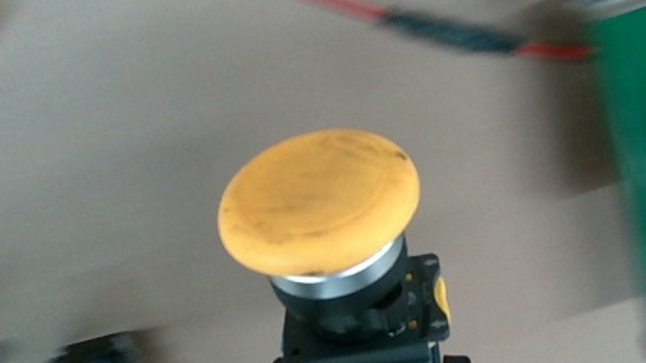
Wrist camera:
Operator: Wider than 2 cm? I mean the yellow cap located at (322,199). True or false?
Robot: True.
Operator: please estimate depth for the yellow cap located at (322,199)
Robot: Approximately 11 cm.
